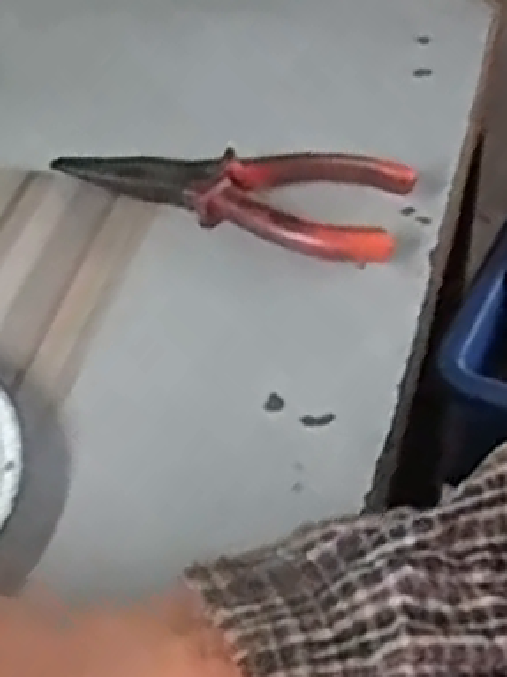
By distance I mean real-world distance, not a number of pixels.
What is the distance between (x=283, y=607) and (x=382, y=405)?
145 mm

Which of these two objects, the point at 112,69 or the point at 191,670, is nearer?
the point at 191,670

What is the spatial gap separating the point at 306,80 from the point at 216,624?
0.382 m

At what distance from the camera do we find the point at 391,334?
42.0cm

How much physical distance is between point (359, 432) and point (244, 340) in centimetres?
5.8

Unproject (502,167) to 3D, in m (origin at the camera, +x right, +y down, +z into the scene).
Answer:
(0.361, -0.247, 1.667)

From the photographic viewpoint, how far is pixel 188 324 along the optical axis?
1.414 ft

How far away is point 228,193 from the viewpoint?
1.521 feet

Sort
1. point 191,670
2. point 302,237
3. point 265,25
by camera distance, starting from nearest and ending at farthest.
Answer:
point 191,670 < point 302,237 < point 265,25

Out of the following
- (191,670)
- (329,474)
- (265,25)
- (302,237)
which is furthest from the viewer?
(265,25)

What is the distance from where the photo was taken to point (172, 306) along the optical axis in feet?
1.435

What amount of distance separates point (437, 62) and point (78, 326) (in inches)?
9.07

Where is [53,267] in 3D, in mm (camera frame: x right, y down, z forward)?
(-77, -28, 452)

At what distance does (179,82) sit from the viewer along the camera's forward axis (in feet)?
2.009

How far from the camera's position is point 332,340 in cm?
42.0

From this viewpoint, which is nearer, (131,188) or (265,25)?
(131,188)

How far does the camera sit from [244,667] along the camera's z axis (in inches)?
9.94

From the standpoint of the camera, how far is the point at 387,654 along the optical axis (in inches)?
10.17

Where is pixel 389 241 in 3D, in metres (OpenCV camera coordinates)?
(0.052, -0.037, 0.447)

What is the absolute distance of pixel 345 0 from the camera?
23.12 inches

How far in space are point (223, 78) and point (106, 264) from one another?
0.190 meters

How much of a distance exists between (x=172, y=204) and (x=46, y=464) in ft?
0.449

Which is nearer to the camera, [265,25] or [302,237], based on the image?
[302,237]
